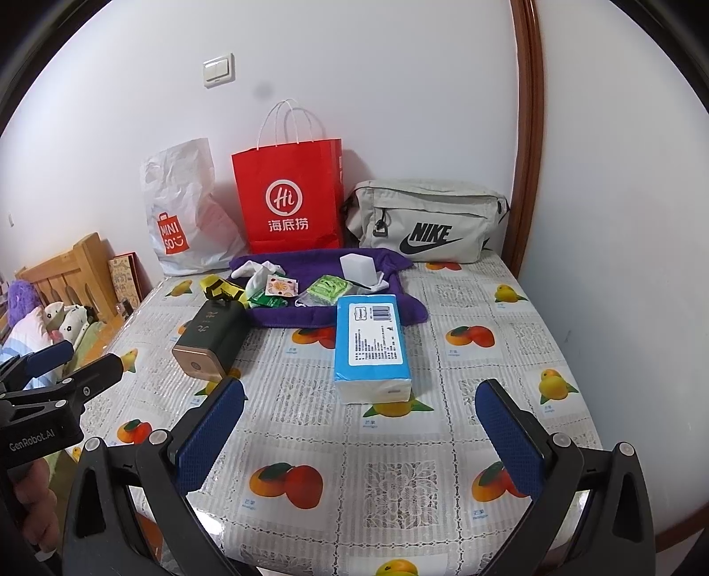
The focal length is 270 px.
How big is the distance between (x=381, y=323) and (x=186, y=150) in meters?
0.532

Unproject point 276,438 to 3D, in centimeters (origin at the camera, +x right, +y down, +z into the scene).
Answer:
(-10.1, 16.6, 29.0)

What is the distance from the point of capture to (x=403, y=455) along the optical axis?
0.271 meters

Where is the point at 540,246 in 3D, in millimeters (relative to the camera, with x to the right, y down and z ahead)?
(489, -149, 614)

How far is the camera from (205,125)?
0.533 meters

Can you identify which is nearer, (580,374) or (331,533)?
(331,533)

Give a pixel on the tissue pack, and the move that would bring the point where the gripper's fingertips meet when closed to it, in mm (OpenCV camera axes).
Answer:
(372, 341), offset (15, 14, 213)

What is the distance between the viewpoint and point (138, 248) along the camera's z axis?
73.3 cm

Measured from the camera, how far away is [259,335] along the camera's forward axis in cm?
43.9

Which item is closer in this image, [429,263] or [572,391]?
[572,391]

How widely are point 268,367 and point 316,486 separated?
19.5 centimetres

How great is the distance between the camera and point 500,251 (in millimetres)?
763

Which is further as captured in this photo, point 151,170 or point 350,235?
point 350,235

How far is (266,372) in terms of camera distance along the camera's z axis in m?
0.376

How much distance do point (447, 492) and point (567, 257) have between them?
0.567 m

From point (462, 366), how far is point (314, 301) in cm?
27.9

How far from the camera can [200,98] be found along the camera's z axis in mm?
483

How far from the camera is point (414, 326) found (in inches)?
17.60

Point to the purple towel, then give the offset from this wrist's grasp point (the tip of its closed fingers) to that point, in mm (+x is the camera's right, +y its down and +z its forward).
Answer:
(310, 315), offset (-81, -14, 306)
